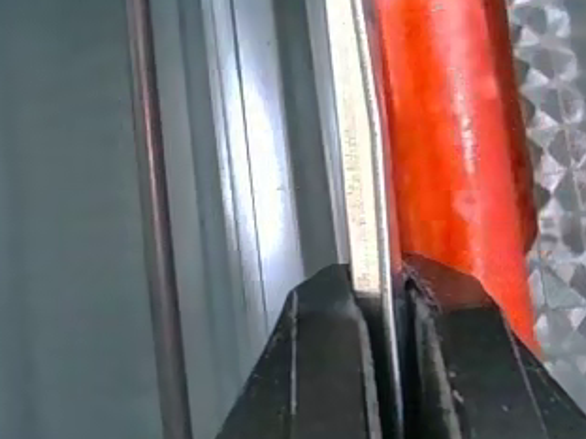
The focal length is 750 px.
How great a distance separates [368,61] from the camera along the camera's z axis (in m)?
0.085

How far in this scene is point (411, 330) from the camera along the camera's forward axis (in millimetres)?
77

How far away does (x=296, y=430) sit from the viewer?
0.064m

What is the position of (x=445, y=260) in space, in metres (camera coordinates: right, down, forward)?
(0.020, 0.006, 0.100)

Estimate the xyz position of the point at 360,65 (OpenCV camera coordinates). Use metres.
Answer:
(0.008, -0.018, 0.085)

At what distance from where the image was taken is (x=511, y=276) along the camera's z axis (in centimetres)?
10.2

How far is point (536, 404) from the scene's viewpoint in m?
0.065

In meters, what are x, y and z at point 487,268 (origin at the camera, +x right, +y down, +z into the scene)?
(0.026, 0.007, 0.099)

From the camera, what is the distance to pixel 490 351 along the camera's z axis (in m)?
0.068

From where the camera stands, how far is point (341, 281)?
0.083 meters

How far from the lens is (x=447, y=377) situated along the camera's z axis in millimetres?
66

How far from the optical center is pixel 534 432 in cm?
6.3
